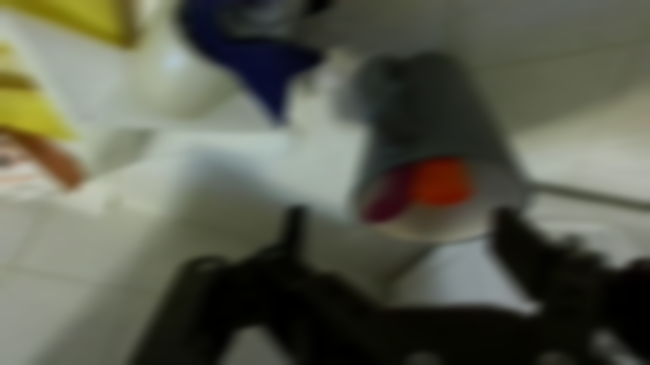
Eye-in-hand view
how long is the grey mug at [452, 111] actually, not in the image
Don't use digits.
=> twelve centimetres
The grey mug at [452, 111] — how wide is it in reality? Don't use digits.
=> eight centimetres
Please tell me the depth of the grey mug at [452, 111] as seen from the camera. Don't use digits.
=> nineteen centimetres
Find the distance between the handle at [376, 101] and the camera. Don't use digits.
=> seventeen centimetres
